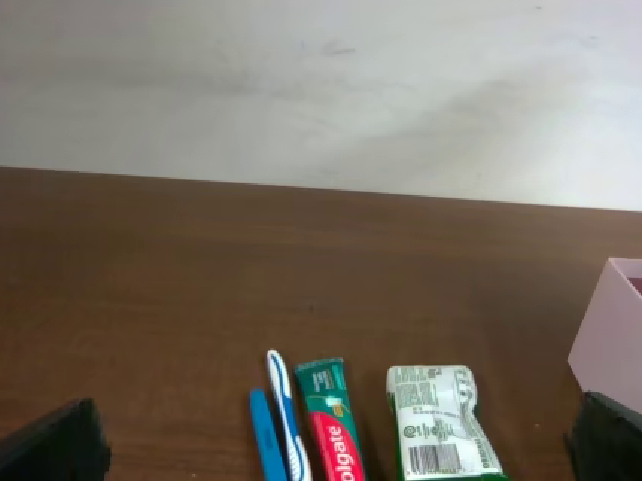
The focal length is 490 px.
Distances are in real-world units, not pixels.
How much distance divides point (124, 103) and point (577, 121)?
0.553 m

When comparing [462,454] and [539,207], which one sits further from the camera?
[539,207]

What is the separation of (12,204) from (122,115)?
0.165m

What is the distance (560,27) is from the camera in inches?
20.36

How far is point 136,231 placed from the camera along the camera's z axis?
0.520m

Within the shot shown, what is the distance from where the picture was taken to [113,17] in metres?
0.568

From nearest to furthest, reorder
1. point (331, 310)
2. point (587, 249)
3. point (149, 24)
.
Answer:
point (331, 310) < point (587, 249) < point (149, 24)

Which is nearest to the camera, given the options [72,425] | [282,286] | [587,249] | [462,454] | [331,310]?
[72,425]

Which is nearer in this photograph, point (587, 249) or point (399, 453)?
point (399, 453)

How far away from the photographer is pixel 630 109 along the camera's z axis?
0.549 metres

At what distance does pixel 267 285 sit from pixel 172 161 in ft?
0.956

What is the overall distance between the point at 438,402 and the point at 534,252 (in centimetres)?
28.6

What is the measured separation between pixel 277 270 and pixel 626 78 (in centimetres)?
44.9

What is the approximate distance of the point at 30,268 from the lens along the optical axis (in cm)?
45.4

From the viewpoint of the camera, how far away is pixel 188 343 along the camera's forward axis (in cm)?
36.9

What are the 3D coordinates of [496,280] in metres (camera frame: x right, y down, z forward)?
(0.169, 0.039, 0.455)

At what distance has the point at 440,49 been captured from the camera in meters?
0.543

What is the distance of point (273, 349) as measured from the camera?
1.195 feet

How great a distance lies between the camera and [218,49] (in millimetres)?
572

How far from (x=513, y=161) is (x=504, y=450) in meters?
0.404

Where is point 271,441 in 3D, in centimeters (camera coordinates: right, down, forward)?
(-2.8, 11.6, 27.7)

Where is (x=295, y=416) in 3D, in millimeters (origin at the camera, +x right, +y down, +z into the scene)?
(-16, 113, 309)

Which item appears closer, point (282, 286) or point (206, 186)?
point (282, 286)
